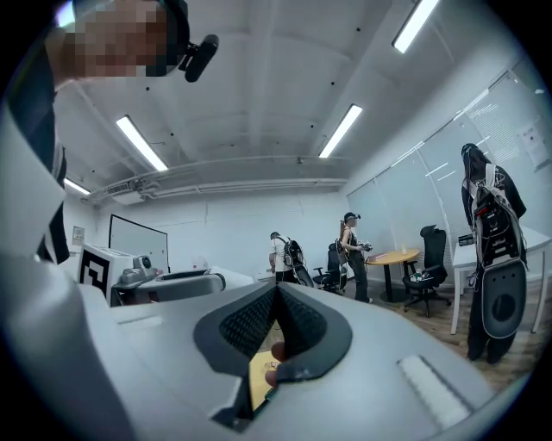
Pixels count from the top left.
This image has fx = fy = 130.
- Checking: how far is the surface at column 256, row 207 from my camera right now? (in centimetres)
- ~303 cm
- Checking: how far is the surface at column 357, row 160 from my camera right now? (in centimetres)
- ~263 cm
- Checking: how far is the surface at column 266, row 272 from my camera right now? (in centimetres)
- ~264 cm
- Checking: how far is the surface at column 263, row 269 from my camera right now? (in centimetres)
- ~266 cm
- Checking: how far is the surface at column 240, row 152 from my camera right now? (in centimetres)
- ~289 cm
